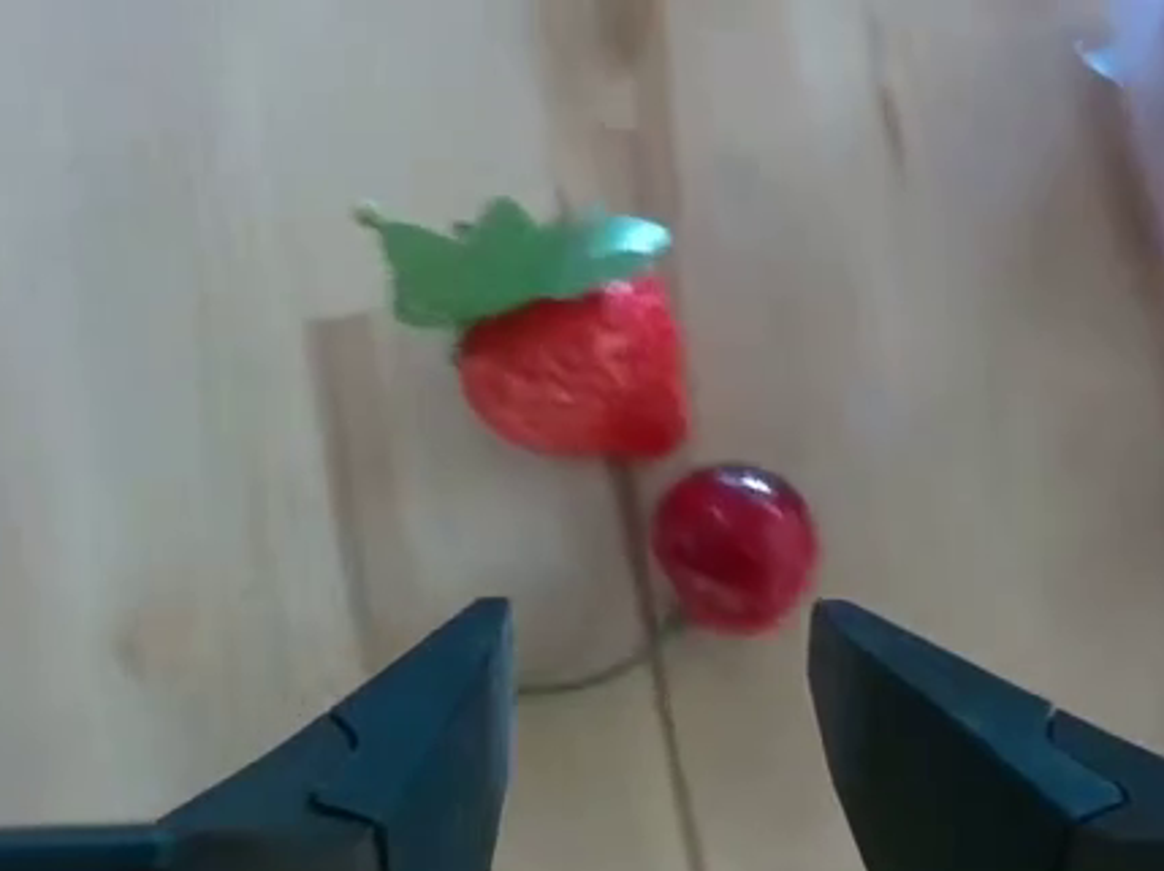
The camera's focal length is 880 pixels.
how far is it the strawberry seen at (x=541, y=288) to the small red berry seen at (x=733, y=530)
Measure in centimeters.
About 4.2 cm
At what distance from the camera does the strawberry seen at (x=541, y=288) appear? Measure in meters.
About 0.115 m
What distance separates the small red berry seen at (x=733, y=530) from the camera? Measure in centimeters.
About 12.4 cm
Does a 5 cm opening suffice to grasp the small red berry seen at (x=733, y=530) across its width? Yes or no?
Yes
